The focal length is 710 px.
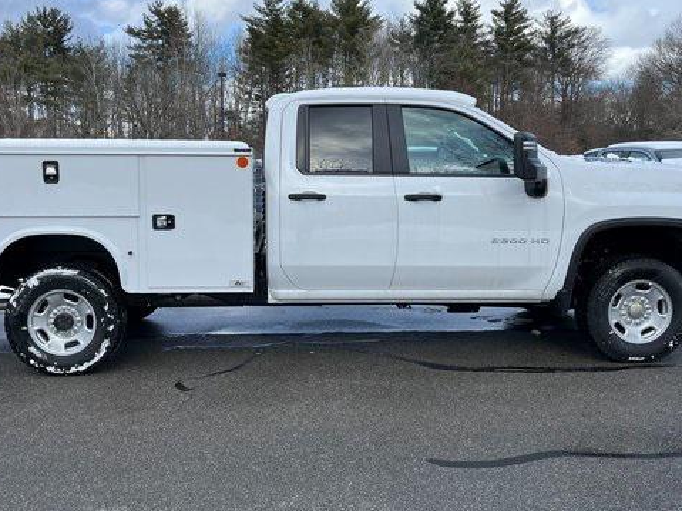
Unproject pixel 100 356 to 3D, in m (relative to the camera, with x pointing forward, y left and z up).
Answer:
(5.50, 1.87, -0.78)

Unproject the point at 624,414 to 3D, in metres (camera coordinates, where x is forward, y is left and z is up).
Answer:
(4.74, -1.85, -1.04)

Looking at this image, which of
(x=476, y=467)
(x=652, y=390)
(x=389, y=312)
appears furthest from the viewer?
(x=389, y=312)

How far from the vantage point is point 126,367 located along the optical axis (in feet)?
19.1

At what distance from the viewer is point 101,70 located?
3825cm

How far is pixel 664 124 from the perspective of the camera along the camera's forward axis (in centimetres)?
6036

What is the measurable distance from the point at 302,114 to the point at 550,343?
3.09 m

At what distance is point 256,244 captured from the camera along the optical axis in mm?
5682

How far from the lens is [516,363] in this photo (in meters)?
5.95

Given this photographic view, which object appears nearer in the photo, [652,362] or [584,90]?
[652,362]

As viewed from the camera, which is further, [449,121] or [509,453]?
[449,121]

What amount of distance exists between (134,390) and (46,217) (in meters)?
1.45

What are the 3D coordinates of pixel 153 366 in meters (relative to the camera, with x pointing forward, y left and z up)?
(5.88, 1.56, -0.92)

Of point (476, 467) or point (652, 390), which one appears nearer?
point (476, 467)

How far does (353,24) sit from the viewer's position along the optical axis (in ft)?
139

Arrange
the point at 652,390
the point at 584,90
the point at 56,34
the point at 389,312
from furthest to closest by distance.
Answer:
the point at 584,90 → the point at 56,34 → the point at 389,312 → the point at 652,390

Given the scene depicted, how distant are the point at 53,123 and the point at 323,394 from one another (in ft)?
129

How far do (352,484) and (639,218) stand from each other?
3.30 meters

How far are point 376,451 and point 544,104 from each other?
175ft

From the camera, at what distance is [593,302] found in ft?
18.9

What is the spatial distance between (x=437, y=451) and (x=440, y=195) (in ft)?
6.82

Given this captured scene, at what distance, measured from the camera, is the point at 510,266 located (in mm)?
5635

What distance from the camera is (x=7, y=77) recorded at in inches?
1601
